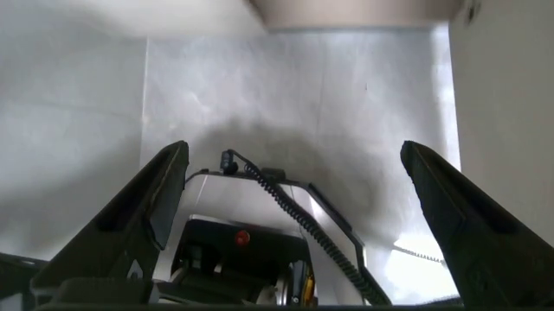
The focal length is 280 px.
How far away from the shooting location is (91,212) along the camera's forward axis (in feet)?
2.530

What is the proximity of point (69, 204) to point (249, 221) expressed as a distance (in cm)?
49.7

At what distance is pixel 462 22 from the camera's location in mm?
476

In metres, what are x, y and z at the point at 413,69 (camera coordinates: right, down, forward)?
(0.327, -0.205, 0.677)

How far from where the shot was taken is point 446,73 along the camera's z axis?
654 mm

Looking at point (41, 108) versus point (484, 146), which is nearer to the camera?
point (484, 146)

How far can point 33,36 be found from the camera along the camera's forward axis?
1.916 feet

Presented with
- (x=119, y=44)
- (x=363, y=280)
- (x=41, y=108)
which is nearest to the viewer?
(x=363, y=280)

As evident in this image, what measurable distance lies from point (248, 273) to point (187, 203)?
189 mm

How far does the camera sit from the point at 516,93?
32.7cm

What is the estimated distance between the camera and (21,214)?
23.91 inches

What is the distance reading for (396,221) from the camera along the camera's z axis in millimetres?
695

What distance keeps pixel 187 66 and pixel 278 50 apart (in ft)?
0.933

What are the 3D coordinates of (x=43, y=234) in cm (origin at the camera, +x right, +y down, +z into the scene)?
(-54.5, 18.7, 65.7)

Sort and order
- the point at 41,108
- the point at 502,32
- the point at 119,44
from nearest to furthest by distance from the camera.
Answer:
1. the point at 502,32
2. the point at 41,108
3. the point at 119,44

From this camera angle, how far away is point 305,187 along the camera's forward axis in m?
0.522

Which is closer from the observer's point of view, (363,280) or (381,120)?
(363,280)

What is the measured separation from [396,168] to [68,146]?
0.802m

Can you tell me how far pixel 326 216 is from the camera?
20.07 inches

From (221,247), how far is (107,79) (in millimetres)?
560

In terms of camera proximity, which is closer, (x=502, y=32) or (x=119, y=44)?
(x=502, y=32)

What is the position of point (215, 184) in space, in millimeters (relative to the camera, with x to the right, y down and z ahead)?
(-124, 60, 570)

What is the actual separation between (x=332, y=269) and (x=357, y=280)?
4.4cm
